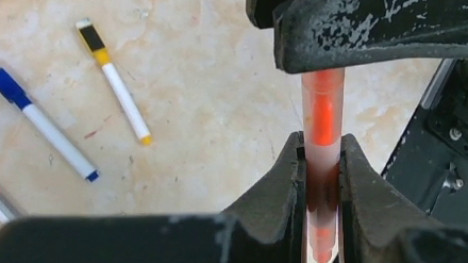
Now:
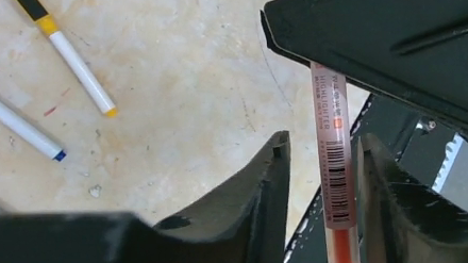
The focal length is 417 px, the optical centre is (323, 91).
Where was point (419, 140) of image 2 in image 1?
[447, 198]
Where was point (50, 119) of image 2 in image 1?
[89, 142]
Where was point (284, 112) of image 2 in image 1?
hidden
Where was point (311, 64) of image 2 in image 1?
moved
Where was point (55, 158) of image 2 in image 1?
[88, 177]
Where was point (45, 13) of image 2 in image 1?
[102, 46]
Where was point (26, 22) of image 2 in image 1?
[84, 55]
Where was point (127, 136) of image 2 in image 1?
[157, 166]
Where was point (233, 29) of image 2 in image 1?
[264, 77]
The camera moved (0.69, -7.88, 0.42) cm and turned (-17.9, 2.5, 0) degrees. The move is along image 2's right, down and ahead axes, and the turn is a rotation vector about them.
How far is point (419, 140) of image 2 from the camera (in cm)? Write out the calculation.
Match in image 1: (447, 198)
Lens distortion: small
With the camera's turn undone = (447, 198) rotated by (17.9, -2.5, 0) degrees = (424, 65)
Parallax in y = 65 − 140 = -75 px
Pixels from centre = 65 − 91 = -26 px
Depth = (focal length × move down − pixels from centre × move ahead) ÷ parallax = (417 × (-7.88) − (-26) × 0.42) ÷ (-75) = (-3285.96 − (-10.92)) ÷ (-75) = -3275.04 ÷ (-75) = 43.7 cm
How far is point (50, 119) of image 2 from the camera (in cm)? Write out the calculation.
Match in image 1: (89, 142)
Lens distortion: small
With the camera's turn undone = (89, 142) rotated by (17.9, -2.5, 0) degrees = (62, 10)
Parallax in y = 10 − 119 = -109 px
Pixels from centre = 10 − 91 = -81 px
Depth = (focal length × move down − pixels from centre × move ahead) ÷ parallax = (417 × (-7.88) − (-81) × 0.42) ÷ (-109) = (-3285.96 − (-34.02)) ÷ (-109) = -3251.94 ÷ (-109) = 29.8 cm
